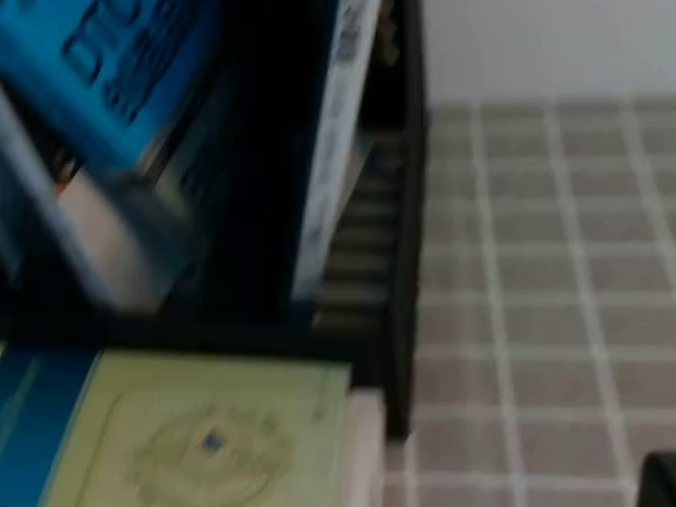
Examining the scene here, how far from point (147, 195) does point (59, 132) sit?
52mm

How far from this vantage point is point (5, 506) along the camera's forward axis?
14.16 inches

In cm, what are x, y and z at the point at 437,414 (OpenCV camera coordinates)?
(4.9, 7.9, 45.4)

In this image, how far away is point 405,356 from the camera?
0.422 m

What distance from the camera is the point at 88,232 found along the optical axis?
1.435 ft

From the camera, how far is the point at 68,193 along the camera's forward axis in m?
0.422

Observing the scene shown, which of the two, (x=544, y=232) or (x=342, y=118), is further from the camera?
(x=544, y=232)

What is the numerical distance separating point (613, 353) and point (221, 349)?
0.205 metres

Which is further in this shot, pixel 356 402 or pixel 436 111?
pixel 436 111

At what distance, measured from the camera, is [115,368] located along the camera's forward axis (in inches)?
15.93

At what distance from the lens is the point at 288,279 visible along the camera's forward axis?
0.434m

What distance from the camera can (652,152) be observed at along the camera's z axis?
0.584 meters

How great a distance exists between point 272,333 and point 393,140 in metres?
0.249

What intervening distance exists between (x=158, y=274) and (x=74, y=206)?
0.252ft

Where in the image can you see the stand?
(406,189)

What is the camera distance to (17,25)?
354 millimetres

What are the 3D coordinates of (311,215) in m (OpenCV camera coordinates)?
(-0.011, -0.016, 0.390)
